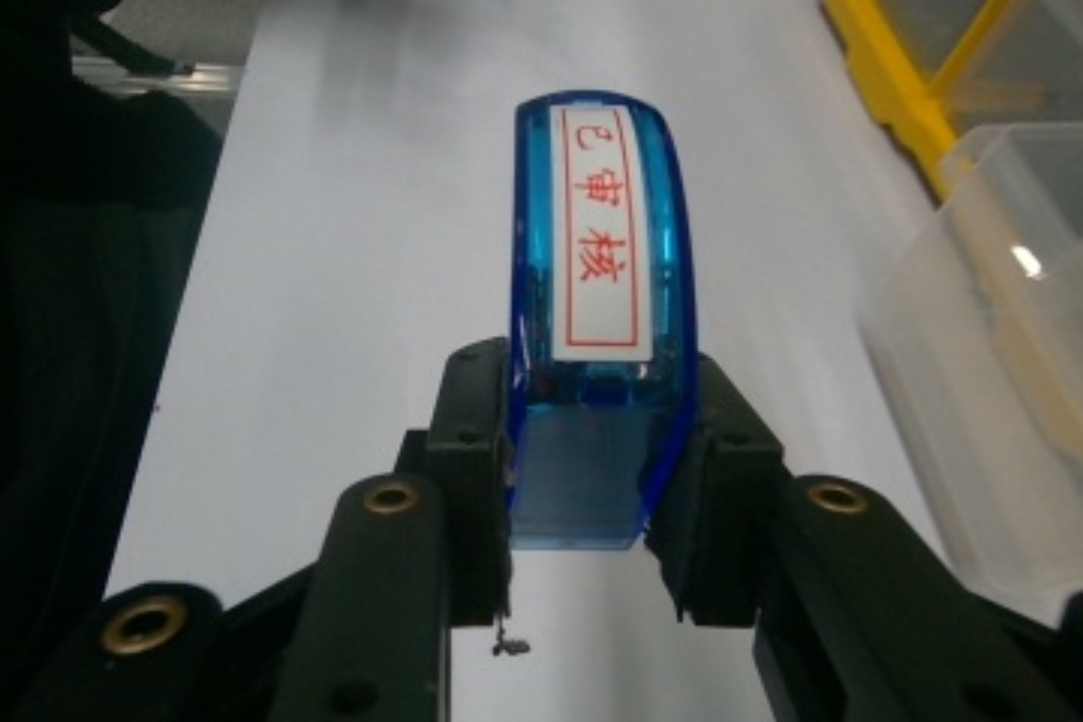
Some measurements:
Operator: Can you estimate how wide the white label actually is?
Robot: 11 mm
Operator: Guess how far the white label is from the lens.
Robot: 76 mm
